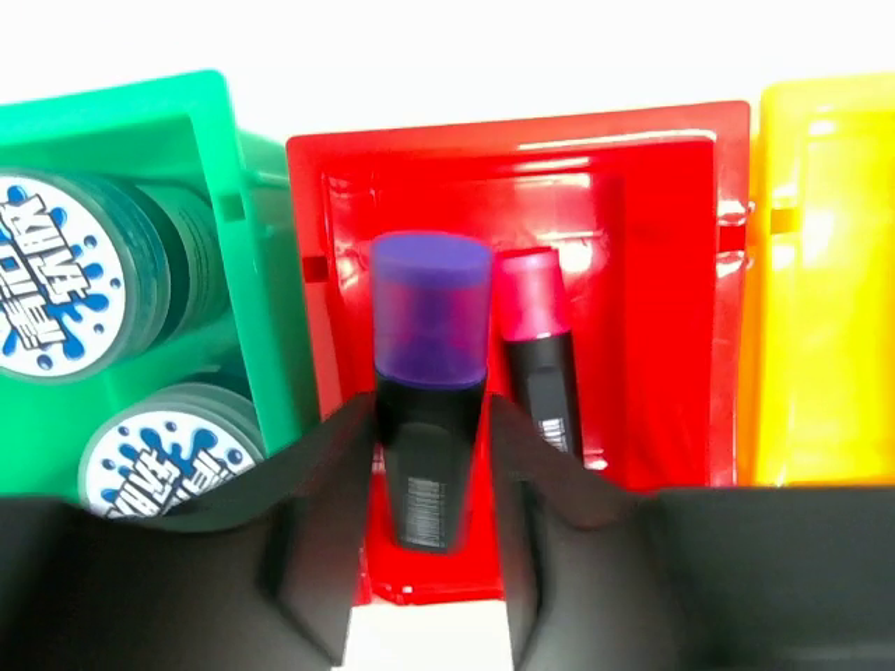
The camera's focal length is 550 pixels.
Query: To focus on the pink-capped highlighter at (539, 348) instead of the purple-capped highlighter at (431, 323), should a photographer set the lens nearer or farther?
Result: farther
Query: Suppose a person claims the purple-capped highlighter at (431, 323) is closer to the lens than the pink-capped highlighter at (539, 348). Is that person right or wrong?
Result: right
